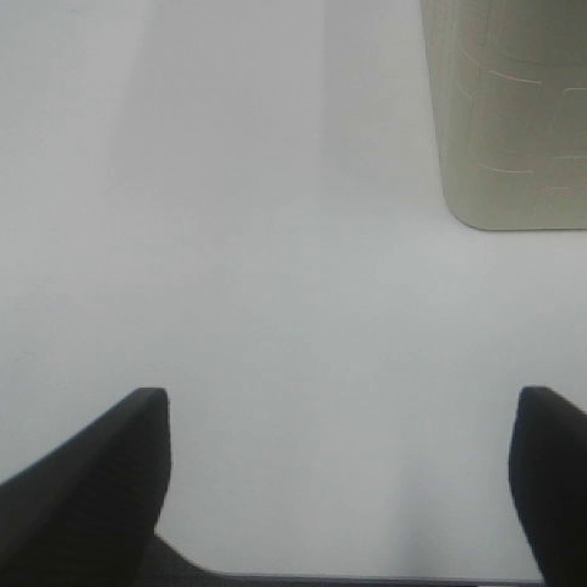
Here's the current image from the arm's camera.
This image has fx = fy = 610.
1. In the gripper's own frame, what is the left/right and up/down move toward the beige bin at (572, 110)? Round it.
0.12 metres right / 0.04 metres up.
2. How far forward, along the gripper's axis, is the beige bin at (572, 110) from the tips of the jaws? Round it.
~0.22 metres.
